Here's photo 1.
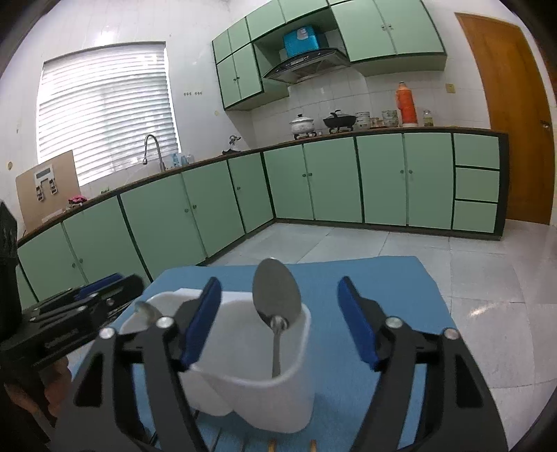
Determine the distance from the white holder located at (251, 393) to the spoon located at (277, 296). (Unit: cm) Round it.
Around 7 cm, point to point.

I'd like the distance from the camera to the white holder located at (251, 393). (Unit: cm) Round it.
Around 9 cm.

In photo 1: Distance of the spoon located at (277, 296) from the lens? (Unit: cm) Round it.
Maybe 14 cm.

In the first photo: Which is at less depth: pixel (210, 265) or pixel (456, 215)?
I'd say pixel (456, 215).

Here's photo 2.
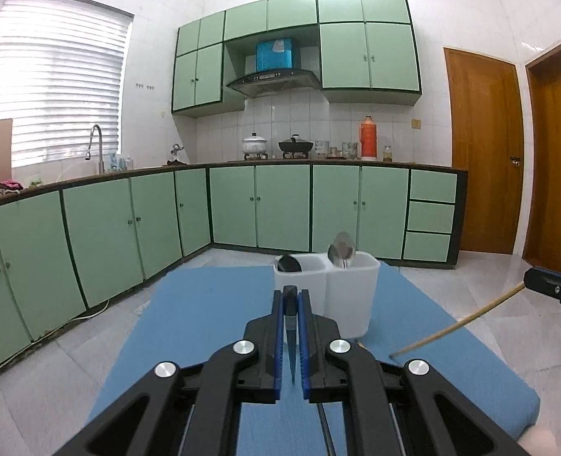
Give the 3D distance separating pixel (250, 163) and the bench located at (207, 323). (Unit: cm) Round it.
It comes to 177 cm.

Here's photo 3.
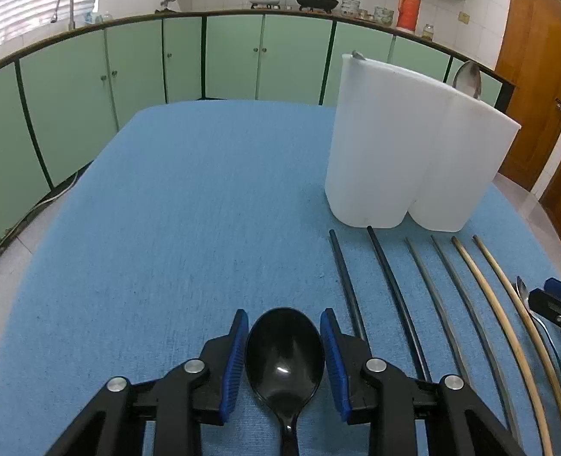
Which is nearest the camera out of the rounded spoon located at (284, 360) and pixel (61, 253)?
I'd say the rounded spoon located at (284, 360).

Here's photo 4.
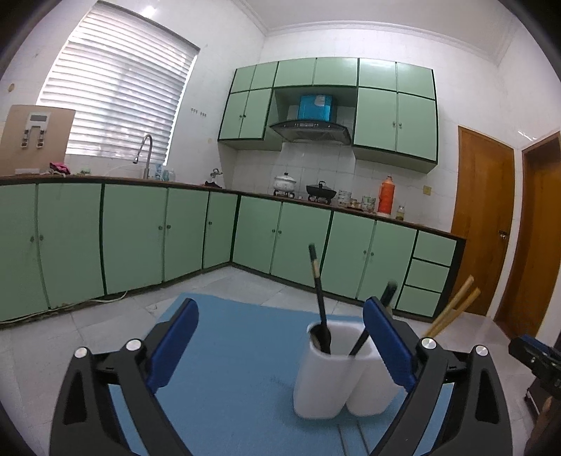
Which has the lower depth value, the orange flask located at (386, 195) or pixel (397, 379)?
Pixel (397, 379), it seems.

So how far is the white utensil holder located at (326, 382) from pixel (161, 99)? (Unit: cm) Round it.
Around 227 cm.

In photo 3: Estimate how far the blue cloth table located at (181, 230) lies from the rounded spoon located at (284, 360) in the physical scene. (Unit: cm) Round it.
Just about 12 cm.

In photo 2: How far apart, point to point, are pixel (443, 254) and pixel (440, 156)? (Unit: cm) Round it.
Roughly 94 cm in a straight line.

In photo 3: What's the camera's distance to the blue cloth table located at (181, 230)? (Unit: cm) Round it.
Around 18 cm.

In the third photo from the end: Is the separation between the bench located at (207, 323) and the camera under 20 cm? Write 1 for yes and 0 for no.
0

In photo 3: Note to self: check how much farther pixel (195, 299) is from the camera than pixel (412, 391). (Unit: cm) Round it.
8 cm farther.

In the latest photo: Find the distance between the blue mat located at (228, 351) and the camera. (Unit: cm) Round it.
32 cm from the camera.

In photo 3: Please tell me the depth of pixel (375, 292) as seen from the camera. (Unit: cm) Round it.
The depth is 16 cm.

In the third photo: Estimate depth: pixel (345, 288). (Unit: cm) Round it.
Depth: 16 cm.

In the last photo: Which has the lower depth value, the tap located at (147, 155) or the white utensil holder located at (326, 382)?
The closer one is the white utensil holder.

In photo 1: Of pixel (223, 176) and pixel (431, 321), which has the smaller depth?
Pixel (431, 321).

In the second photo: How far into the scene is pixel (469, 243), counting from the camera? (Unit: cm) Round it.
About 204 cm from the camera.

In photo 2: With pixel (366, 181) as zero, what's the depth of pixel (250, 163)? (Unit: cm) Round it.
28 cm.

